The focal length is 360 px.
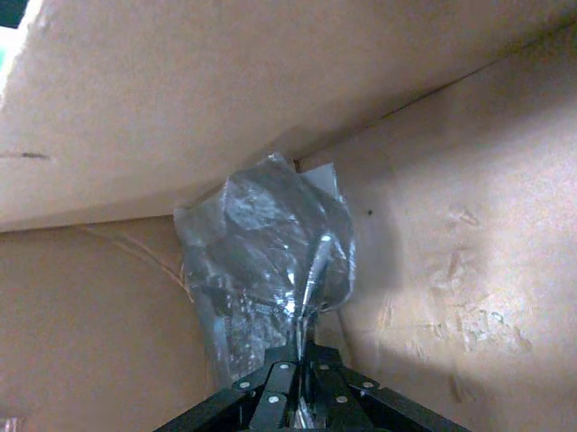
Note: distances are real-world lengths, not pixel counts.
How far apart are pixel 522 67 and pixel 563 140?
0.116ft

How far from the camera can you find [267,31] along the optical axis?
0.098 m

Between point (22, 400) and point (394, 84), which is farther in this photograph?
point (22, 400)

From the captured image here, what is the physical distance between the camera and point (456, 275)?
0.571 ft

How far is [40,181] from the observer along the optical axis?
156 mm

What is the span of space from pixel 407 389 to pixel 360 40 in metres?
0.179

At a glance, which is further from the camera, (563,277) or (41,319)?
(41,319)

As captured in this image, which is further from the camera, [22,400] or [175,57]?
[22,400]

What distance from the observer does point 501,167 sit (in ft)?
0.516

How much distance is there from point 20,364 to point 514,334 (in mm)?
259

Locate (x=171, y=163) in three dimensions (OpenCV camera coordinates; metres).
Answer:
(-0.058, -0.026, 0.178)

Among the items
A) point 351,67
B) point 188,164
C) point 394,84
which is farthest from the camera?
point 188,164

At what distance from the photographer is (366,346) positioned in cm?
20.9

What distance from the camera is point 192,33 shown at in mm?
91

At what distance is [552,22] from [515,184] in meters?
0.064

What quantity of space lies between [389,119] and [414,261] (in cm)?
7.7

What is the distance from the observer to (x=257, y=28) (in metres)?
0.096

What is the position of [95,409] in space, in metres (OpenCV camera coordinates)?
(-0.119, 0.122, 0.218)

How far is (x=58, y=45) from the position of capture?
0.083 metres

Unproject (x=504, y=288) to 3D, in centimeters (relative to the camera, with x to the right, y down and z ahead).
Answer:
(10.0, 3.4, 16.1)

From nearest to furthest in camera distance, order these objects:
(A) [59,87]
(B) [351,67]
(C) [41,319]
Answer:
(A) [59,87]
(B) [351,67]
(C) [41,319]

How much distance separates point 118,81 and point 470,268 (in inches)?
6.56

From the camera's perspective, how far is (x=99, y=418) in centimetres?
21.9
